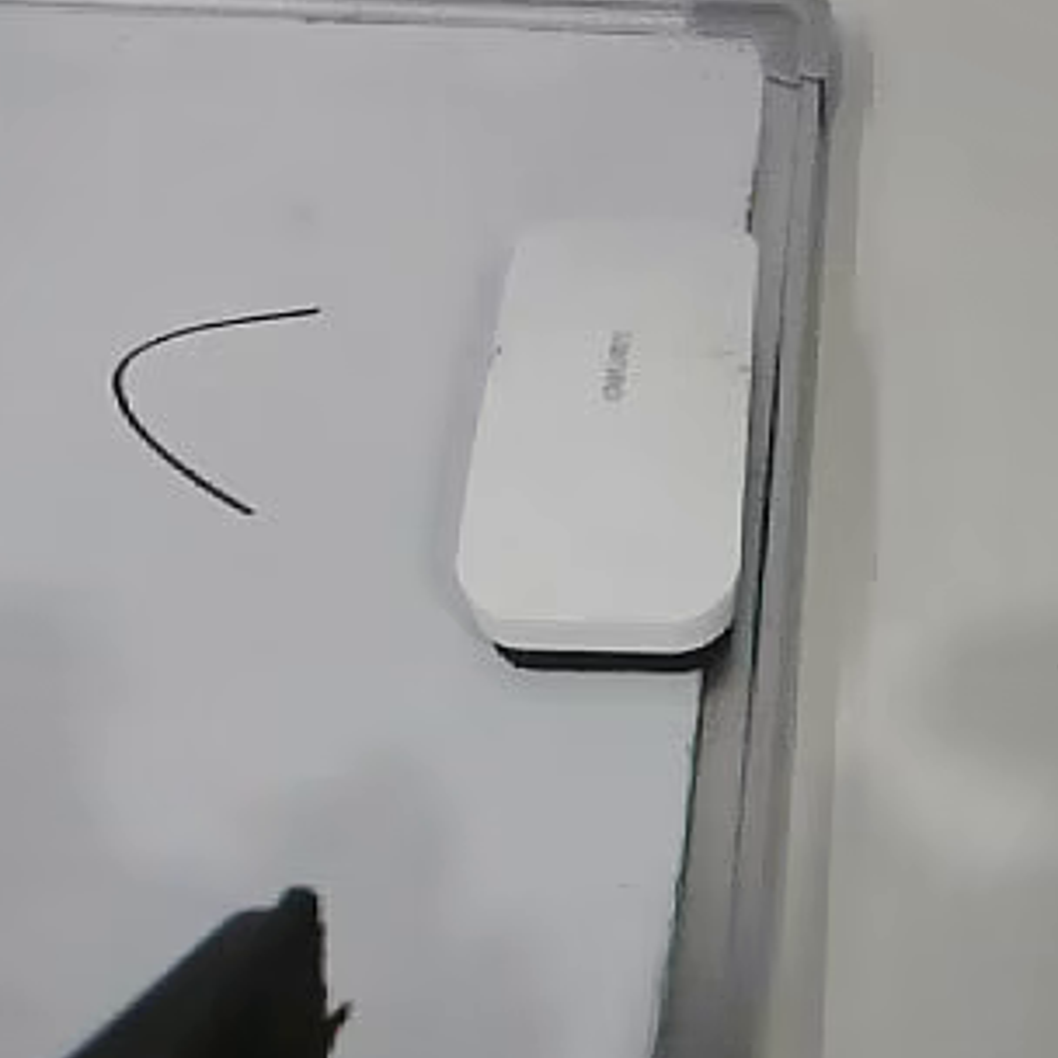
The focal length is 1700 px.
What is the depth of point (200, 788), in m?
0.364
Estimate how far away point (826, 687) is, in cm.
38.5
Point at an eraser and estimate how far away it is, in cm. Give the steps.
Position in the image: (614, 482)
Opposite edges: (475, 430), (746, 445)
Size in the image = √((746 - 475)² + (445 - 430)²) = 271 px
Real size ≈ 6.4 cm
Depth = focal length · real size / size in the image = 1700 · 6.4 / 271 = 40.1 cm
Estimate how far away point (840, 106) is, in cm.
50.6
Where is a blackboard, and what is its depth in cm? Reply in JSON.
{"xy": [33, 791], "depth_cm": 36.4}
